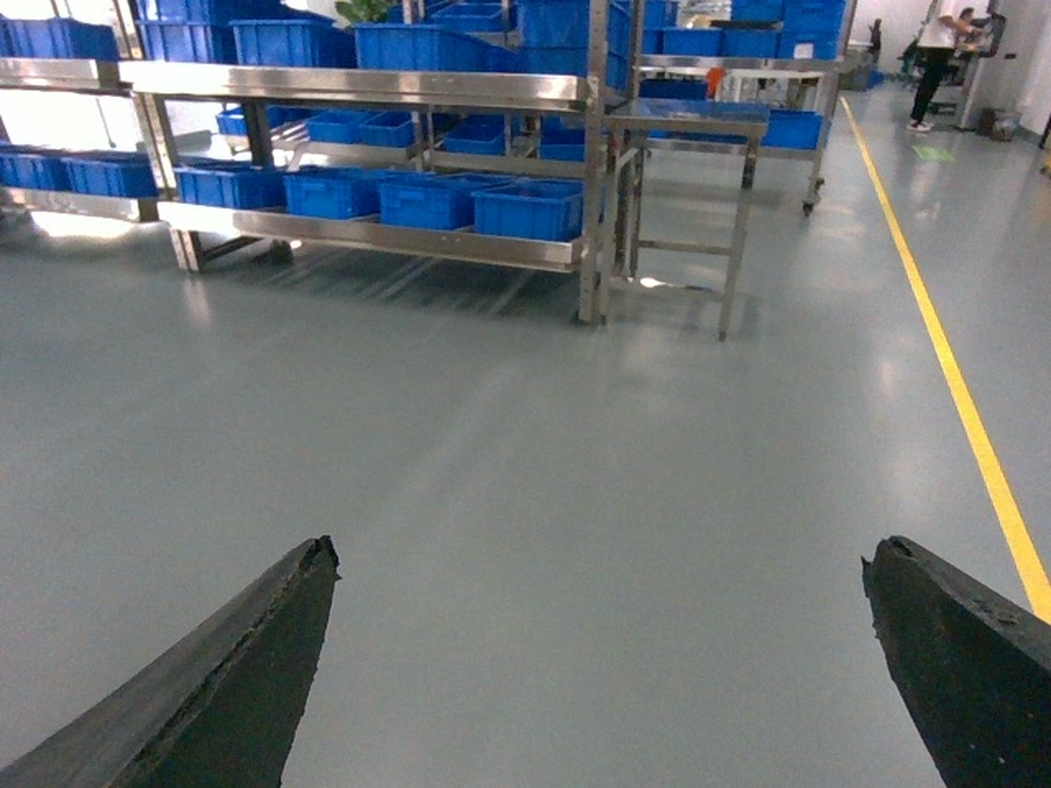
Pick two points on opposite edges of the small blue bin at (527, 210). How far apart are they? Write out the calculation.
Physical span ≈ 39.1 cm
Edges: (477, 210), (582, 210)
Apparent span = 582 - 477 = 105 px
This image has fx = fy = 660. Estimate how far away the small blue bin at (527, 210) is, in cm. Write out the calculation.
Distance from the camera = focal length × physical span / apparent span = 660 × 39.1 / 105 = 245.8 cm
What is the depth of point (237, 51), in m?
2.418
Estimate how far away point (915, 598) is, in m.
0.089
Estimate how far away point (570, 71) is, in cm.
248.9
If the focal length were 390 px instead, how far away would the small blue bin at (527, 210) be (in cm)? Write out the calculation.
Distance from the camera = focal length × physical span / apparent span = 390 × 39.1 / 105 = 145.2 cm
